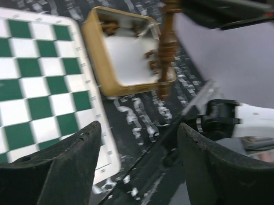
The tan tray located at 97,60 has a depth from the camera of 38.7 centimeters.
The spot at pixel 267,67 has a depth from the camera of 56.5 centimeters.
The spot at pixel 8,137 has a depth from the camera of 26.8 centimeters.
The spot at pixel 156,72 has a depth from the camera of 49.1 centimeters.
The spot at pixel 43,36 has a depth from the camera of 35.0 centimeters.
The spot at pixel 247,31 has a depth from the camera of 54.8 centimeters.
